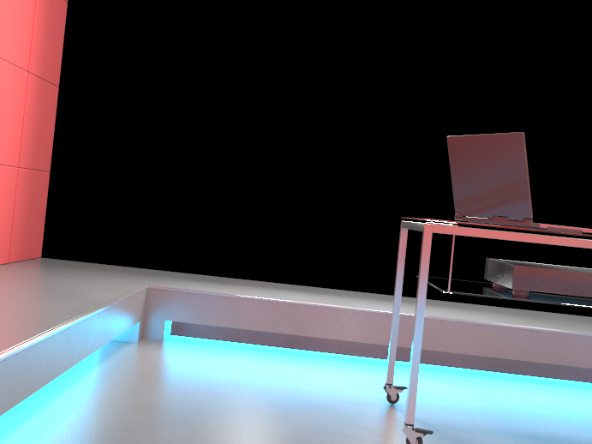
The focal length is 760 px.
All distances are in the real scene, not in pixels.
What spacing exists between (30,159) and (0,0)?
92 centimetres

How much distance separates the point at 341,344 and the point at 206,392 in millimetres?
1163

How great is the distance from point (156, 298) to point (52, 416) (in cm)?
134

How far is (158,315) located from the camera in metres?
3.55

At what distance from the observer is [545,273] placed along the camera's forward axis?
246cm

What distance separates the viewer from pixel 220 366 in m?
3.16

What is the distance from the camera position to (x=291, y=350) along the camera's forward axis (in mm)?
3703

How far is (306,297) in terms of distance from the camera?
3808mm

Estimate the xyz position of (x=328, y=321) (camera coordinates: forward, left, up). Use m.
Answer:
(3.54, -0.15, -0.46)

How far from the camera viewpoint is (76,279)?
11.6ft

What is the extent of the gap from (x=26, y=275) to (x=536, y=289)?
7.32 ft

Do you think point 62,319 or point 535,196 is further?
point 535,196

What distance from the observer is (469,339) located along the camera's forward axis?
3537 millimetres

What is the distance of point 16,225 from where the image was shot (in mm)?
3917

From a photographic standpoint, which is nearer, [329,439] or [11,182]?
[329,439]

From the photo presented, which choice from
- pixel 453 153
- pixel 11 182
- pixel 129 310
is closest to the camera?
pixel 453 153

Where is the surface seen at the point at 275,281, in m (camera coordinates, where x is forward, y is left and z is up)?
(4.34, 0.12, -0.34)

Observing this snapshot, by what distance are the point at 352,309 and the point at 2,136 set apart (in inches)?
73.8

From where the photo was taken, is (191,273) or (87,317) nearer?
(87,317)

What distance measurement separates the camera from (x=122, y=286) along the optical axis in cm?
342

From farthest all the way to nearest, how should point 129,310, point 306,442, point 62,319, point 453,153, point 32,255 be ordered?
1. point 32,255
2. point 129,310
3. point 453,153
4. point 62,319
5. point 306,442

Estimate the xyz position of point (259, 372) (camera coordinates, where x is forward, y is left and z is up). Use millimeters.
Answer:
(3132, 152, -614)

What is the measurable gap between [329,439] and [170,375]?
0.82 meters
